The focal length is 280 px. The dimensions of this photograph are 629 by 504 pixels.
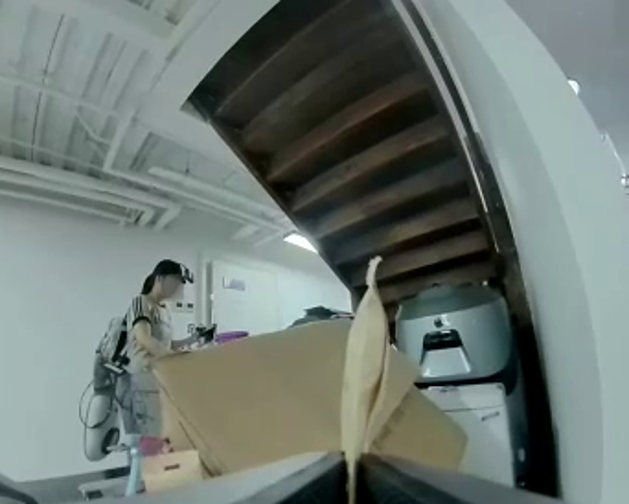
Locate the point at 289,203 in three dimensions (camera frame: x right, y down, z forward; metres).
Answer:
(-0.180, -0.353, 2.070)

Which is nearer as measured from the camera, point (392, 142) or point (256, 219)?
point (392, 142)

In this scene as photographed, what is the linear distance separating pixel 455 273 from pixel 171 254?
8.488 ft

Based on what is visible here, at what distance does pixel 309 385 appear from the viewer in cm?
39.4

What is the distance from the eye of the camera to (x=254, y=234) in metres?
3.212

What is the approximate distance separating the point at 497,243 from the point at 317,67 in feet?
5.108

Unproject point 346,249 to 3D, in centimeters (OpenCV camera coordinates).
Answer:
(25.2, -2.6, 222.0)

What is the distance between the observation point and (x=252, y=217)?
2800 millimetres

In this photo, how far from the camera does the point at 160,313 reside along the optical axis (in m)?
1.444

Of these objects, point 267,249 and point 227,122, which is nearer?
point 227,122

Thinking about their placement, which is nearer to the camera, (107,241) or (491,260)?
(491,260)

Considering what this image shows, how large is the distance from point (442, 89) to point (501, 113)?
97.1cm

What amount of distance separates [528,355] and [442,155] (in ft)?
4.537

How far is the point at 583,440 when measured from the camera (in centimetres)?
26.0

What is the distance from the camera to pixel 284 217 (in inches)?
114.83

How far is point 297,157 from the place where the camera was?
1.798m

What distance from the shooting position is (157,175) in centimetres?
209.3
